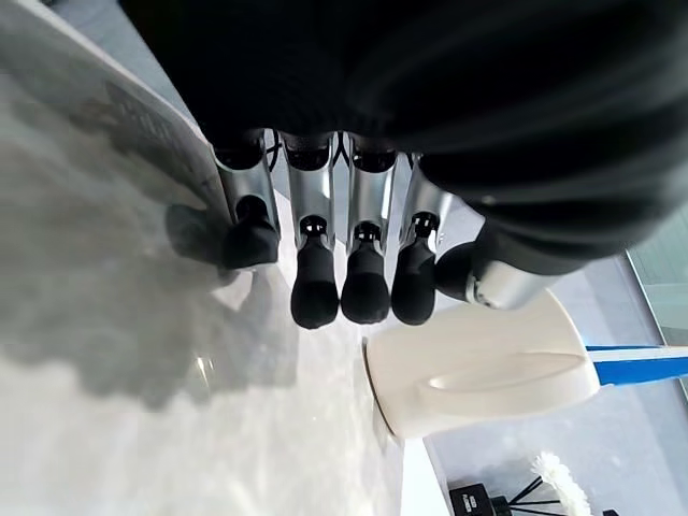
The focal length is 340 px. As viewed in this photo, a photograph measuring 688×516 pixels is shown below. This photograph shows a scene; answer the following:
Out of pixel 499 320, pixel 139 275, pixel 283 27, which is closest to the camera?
pixel 283 27

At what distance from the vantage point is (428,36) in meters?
0.046

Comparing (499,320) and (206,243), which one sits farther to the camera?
(499,320)

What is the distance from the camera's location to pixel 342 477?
0.131 metres

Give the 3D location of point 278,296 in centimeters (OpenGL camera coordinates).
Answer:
(-3.1, -0.7, -14.2)

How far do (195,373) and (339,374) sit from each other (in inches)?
3.98

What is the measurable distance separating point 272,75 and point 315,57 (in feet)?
0.042

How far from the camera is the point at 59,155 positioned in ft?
0.229

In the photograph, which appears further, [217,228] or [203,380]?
[217,228]

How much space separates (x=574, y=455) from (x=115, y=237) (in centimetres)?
56.1

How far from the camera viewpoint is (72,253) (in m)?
0.064

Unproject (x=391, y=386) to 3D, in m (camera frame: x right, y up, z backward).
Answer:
(0.026, -0.071, -0.222)

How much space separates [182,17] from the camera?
6.2 cm

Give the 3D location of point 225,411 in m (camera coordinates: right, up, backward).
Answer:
(-0.032, -0.033, -0.084)

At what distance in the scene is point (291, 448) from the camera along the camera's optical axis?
0.348ft

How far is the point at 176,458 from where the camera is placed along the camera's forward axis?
6.7 centimetres

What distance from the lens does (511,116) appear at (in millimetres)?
51

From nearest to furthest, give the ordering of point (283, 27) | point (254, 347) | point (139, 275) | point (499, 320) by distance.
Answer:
point (283, 27)
point (139, 275)
point (254, 347)
point (499, 320)

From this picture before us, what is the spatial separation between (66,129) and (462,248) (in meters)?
0.117

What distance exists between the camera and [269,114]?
80mm

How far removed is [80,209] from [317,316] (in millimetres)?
72

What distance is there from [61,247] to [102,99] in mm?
51

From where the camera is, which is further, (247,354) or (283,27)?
(247,354)
